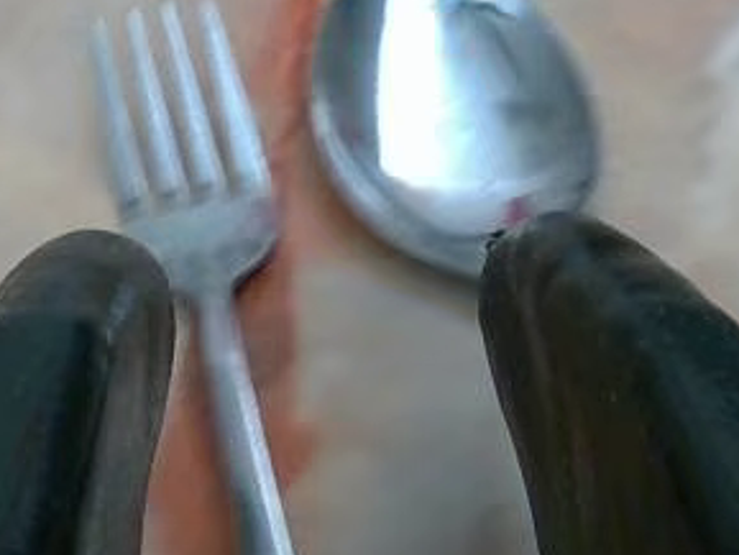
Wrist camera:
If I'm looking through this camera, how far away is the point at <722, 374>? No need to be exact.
Approximately 0.07 meters.
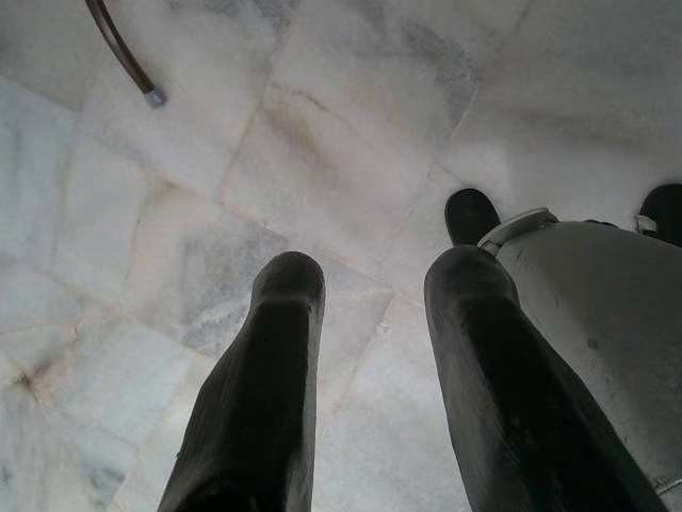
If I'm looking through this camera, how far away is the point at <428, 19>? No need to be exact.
Approximately 0.53 meters.
